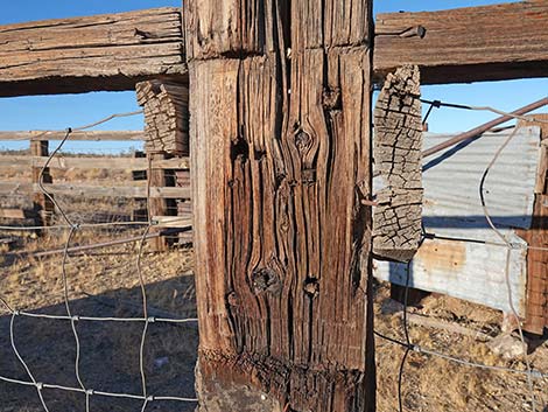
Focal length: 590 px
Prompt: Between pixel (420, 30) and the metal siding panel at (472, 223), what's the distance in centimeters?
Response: Approximately 275.7 centimetres

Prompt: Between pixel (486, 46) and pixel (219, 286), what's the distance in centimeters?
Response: Approximately 65.5 centimetres

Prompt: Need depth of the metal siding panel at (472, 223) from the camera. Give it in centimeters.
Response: Approximately 360.9 centimetres

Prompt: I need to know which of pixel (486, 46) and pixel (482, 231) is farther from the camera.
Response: Pixel (482, 231)

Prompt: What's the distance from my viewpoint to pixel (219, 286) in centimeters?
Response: Approximately 113.5 centimetres

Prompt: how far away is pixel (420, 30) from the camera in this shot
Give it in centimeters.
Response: Approximately 105.6 centimetres

